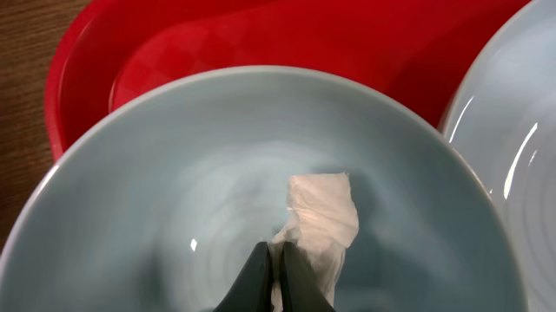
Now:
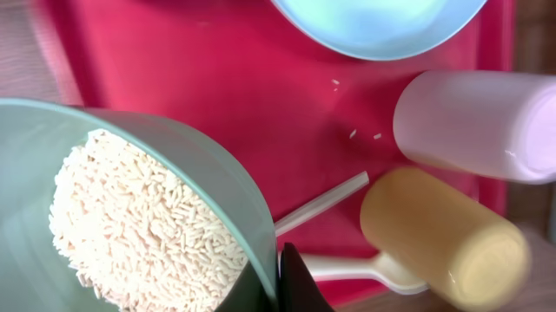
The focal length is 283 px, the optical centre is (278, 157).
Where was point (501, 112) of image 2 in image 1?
out of view
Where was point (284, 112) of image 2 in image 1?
out of view
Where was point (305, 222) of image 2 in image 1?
out of view
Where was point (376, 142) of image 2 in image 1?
out of view
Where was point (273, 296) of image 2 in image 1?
on the gripper
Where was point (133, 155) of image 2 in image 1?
out of view
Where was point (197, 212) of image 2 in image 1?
out of view
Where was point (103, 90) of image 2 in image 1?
out of view
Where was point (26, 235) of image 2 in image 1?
out of view
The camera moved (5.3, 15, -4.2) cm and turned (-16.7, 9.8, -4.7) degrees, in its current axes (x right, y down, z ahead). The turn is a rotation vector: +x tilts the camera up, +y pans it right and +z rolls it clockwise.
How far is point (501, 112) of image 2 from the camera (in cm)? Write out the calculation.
In image 1: out of view, so can't triangulate
Depth by eye ≈ 14.5 cm
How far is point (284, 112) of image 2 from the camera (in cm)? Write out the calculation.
In image 1: out of view, so can't triangulate
Depth by eye ≈ 20.2 cm
